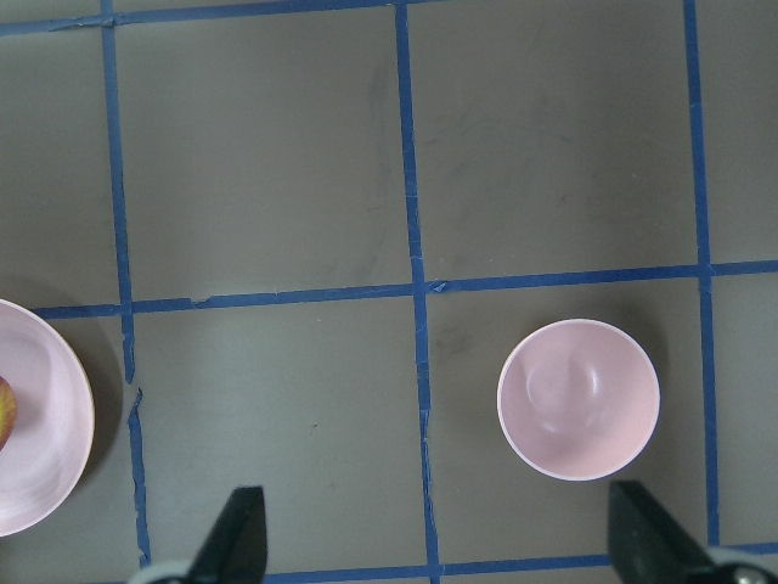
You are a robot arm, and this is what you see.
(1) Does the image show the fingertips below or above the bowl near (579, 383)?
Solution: In the image, the fingertips are below the bowl near (579, 383).
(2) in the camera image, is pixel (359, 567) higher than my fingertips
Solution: No.
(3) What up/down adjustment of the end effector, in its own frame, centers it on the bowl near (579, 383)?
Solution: Move 4.6cm down.
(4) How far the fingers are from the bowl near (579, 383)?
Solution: Something like 33.2cm.
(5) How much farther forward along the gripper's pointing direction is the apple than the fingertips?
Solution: That'd be 28.0cm.
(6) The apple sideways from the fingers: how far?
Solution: Should be 32.1cm to the left.
